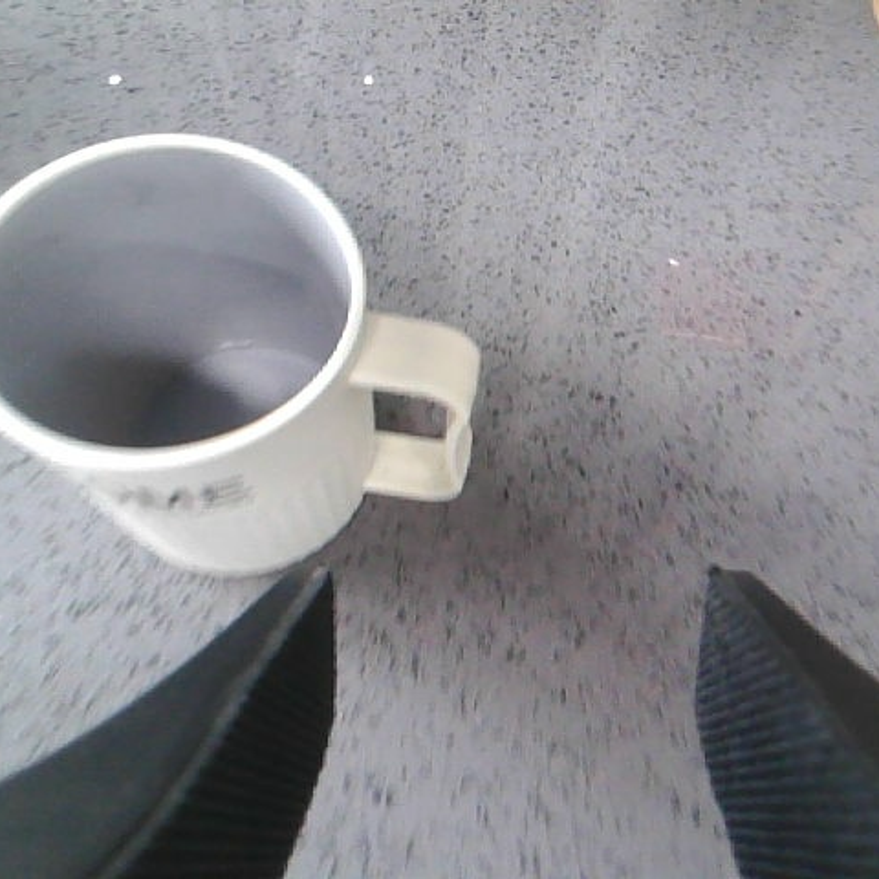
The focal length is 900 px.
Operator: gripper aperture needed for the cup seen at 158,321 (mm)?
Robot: My estimate is 79mm.
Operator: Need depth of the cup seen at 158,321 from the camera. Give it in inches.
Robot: Its depth is about 10.0in.
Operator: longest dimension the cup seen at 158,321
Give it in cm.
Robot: close to 11.7cm
